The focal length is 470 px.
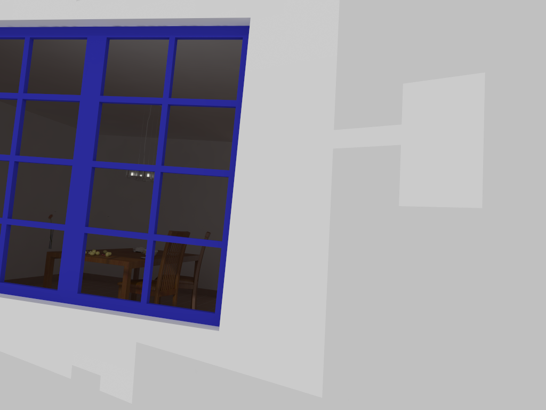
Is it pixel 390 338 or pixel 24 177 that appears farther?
pixel 24 177

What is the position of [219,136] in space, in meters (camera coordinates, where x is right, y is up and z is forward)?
(-0.82, 1.05, 7.31)

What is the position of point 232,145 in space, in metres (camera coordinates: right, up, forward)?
(-0.19, 0.28, 2.24)

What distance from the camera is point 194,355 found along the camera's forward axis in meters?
2.13

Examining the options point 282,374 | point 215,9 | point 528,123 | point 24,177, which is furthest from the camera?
point 24,177

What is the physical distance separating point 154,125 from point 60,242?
258 centimetres

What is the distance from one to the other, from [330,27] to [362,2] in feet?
0.55

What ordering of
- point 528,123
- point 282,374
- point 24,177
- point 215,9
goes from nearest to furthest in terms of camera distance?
1. point 528,123
2. point 282,374
3. point 215,9
4. point 24,177

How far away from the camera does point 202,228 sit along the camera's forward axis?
7.69 metres

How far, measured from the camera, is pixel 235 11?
2194 millimetres

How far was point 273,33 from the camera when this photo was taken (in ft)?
7.03

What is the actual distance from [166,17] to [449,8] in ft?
4.23

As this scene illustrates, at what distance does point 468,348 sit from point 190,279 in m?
4.01

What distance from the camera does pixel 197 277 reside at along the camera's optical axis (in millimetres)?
5434

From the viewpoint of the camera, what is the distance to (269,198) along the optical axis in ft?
6.88

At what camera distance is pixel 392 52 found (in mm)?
2017

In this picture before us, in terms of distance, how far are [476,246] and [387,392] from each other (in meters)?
0.69

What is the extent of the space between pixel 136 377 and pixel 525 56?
217 cm

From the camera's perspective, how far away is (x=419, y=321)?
192 cm

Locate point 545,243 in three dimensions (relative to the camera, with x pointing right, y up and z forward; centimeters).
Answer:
(105, -15, 183)

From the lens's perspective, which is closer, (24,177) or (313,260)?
(313,260)

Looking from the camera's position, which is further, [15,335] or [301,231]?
[15,335]

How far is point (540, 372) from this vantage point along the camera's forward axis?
1.81 meters
